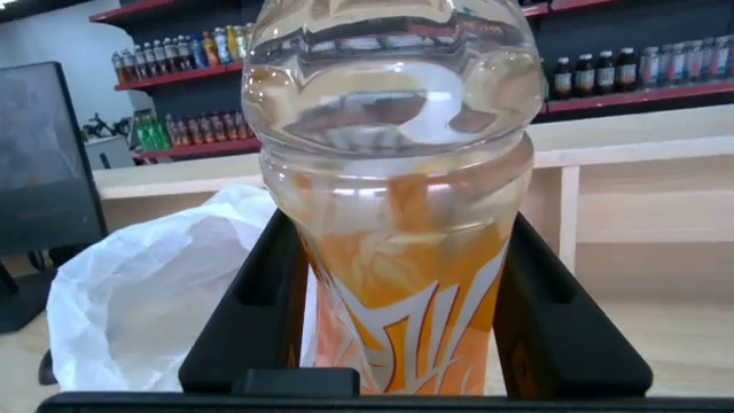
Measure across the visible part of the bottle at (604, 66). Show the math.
Actual size ≈ 18.2 cm
Endpoints: (604, 51), (604, 94)
Apparent size = 94 − 51 = 43 px
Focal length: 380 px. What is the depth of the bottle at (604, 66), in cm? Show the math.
Depth = focal length × actual size / apparent size = 380 × 18.2 / 43 = 160.8 cm
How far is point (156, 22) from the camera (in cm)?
205.4
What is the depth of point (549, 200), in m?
0.485
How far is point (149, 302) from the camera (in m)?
0.524
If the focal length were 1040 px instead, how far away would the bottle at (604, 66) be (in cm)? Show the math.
Depth = focal length × actual size / apparent size = 1040 × 18.2 / 43 = 440.2 cm
